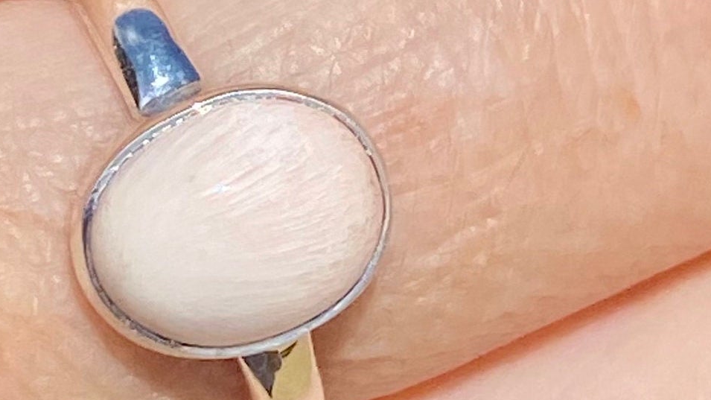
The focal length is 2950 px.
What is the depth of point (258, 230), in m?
0.103
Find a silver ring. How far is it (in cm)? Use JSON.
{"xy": [224, 210], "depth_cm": 10.3}
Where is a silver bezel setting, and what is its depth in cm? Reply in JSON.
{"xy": [152, 136], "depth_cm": 10.5}
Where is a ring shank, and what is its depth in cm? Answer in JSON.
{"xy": [155, 94], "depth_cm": 10.7}
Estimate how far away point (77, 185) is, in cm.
10.8
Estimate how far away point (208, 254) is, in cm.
10.3
